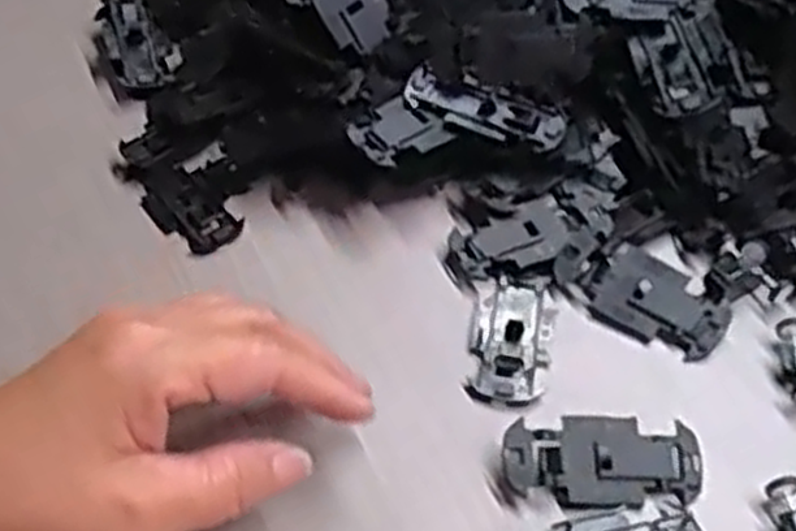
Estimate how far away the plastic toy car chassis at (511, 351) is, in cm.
38.8
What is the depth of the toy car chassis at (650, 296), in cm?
39.0
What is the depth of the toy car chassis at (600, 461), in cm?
34.8
